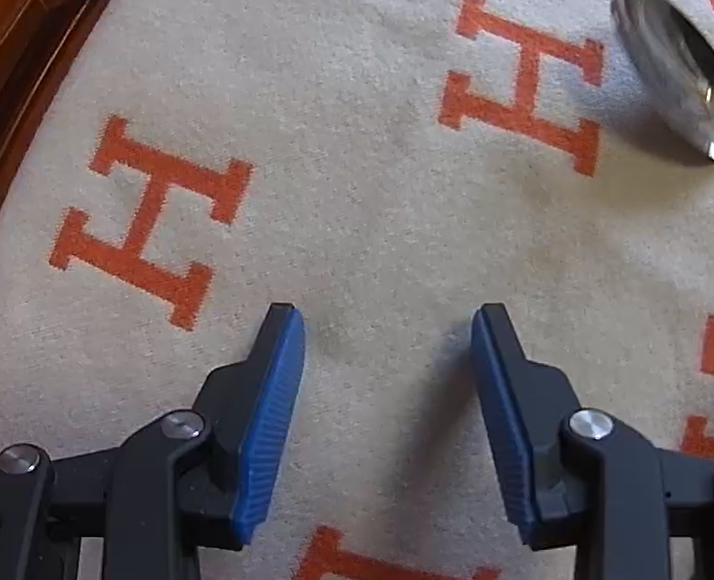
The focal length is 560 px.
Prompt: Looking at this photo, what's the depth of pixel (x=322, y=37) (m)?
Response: 0.143 m

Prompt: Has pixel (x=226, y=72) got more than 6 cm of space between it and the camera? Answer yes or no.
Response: yes

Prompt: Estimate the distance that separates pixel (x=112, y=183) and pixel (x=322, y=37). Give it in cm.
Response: 7.0 cm

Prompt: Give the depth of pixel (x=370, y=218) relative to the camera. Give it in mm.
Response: 136 mm

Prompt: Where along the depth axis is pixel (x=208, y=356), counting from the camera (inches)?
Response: 5.2 in

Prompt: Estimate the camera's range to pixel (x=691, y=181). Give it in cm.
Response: 13.7 cm

